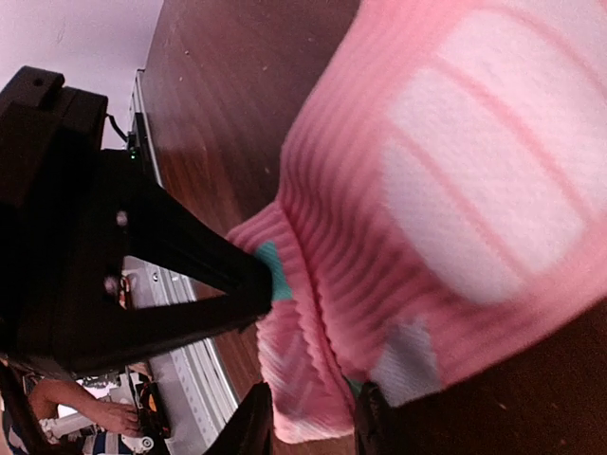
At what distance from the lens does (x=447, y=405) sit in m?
0.074

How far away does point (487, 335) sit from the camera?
62 mm

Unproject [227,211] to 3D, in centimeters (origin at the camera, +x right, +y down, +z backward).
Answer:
(-4.4, -0.7, -17.1)

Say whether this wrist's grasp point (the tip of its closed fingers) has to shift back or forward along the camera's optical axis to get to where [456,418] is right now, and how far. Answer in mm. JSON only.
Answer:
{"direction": "back", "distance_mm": 20}

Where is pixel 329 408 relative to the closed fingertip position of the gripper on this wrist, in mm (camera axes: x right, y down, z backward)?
(5, 5, -1)

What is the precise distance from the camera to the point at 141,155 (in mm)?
326

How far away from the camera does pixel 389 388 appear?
0.084 m

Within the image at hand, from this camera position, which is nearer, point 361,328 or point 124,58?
point 361,328

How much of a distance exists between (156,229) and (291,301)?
0.172 feet

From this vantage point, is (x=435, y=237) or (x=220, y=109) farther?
(x=220, y=109)

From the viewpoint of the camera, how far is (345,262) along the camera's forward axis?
0.302 feet

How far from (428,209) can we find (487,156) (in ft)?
0.059

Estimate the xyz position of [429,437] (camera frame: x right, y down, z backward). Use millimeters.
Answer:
(37, 64, -78)

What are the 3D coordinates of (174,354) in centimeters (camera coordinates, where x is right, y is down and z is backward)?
(-13.5, 13.1, -28.8)

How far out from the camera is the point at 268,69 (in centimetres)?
13.2

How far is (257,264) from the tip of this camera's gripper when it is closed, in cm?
5.0

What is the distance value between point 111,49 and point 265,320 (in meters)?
0.502

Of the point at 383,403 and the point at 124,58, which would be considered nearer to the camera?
the point at 383,403

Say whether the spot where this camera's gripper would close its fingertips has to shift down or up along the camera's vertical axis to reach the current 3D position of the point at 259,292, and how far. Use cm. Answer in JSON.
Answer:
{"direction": "up", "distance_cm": 3.2}

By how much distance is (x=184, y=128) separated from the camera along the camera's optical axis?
0.228 metres

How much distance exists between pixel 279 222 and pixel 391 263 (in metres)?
0.048

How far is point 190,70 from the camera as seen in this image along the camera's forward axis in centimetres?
21.9

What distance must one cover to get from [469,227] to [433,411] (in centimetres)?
5.6

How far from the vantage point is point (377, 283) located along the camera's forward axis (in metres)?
0.084

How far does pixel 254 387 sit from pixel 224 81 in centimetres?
15.8

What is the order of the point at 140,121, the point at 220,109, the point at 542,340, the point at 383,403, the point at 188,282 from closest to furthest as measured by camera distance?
the point at 542,340 → the point at 383,403 → the point at 220,109 → the point at 188,282 → the point at 140,121

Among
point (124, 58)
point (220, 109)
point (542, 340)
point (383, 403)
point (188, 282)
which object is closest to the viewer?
point (542, 340)
